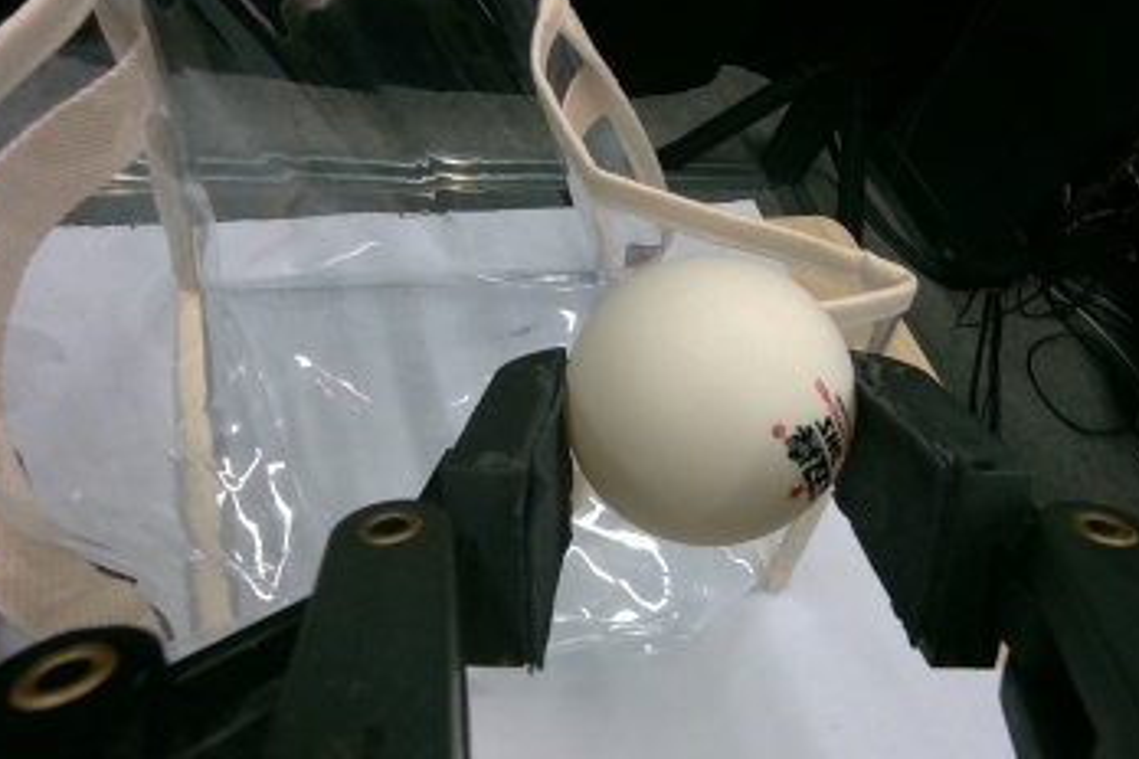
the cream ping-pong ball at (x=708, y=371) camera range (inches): 3.1
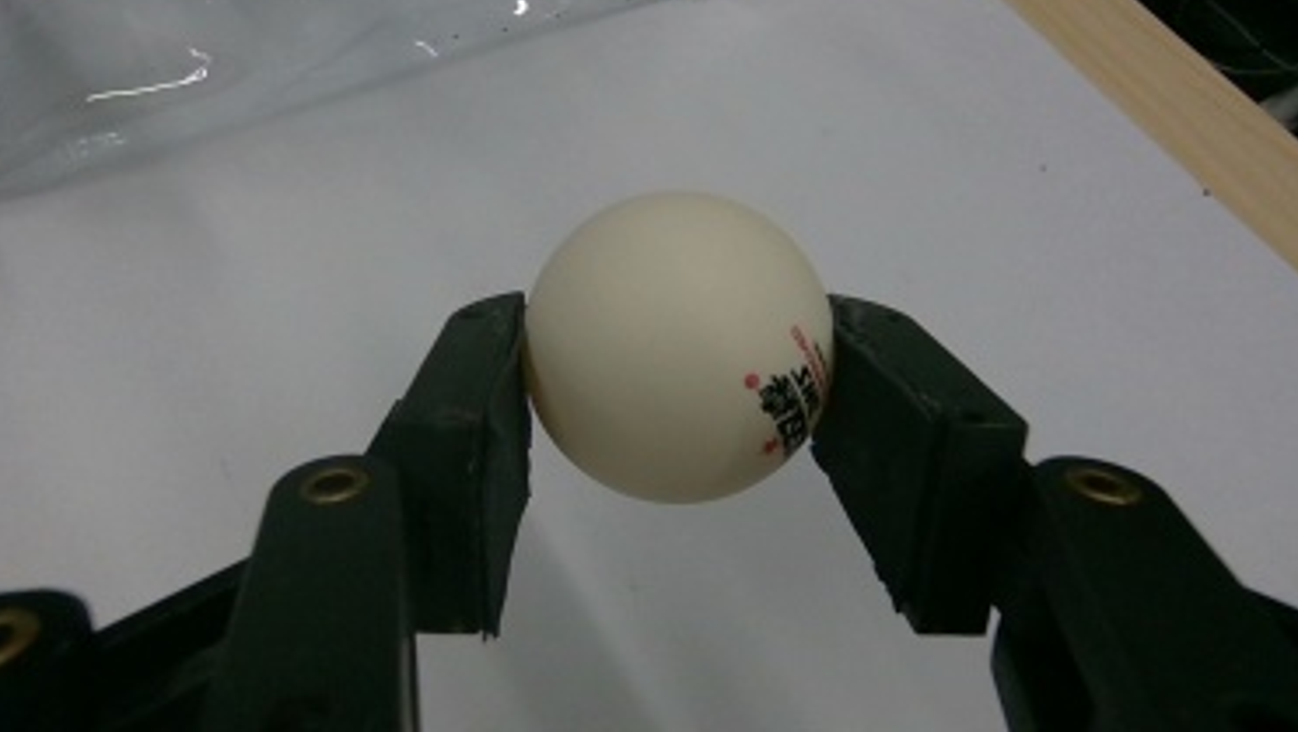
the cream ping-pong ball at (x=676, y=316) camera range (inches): 3.0
